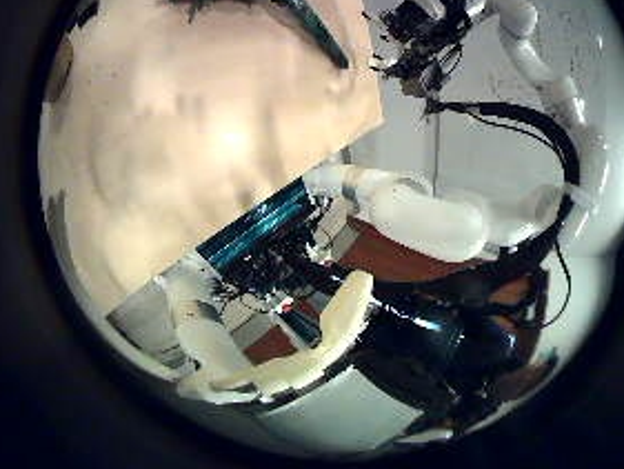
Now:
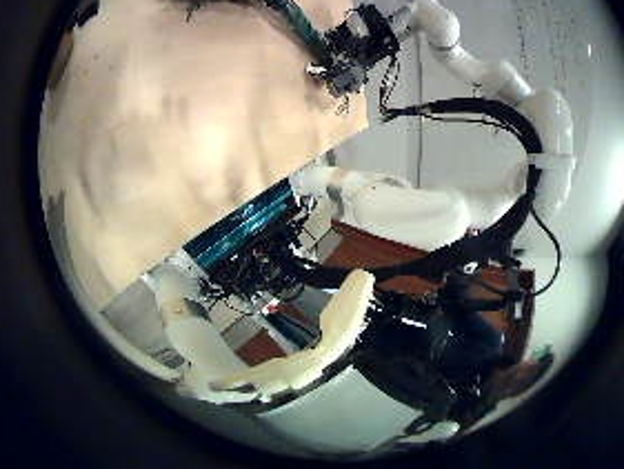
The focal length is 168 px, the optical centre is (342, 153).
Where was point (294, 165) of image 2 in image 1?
[308, 164]
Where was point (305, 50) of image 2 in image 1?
[314, 45]
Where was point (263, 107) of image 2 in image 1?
[273, 106]
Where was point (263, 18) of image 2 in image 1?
[268, 15]
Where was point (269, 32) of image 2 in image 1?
[276, 28]
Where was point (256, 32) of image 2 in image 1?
[262, 29]
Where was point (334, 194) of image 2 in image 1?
[349, 194]
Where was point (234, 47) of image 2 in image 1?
[240, 46]
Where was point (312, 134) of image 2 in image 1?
[326, 132]
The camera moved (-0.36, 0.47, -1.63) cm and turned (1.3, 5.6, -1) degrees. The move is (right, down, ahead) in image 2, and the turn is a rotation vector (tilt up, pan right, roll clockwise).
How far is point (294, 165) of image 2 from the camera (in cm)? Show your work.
In image 1: (308, 164)
Lens distortion: small
Without the rotation = (308, 164) rotated by (-1.3, -5.6, 1) degrees = (290, 167)
Shift in x = 290 - 294 = -4 px, too small to triangulate
Depth ≈ 42.5 cm
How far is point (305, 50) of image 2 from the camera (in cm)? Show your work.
In image 1: (314, 45)
Lens distortion: too large to triangulate
Depth ≈ 40.1 cm
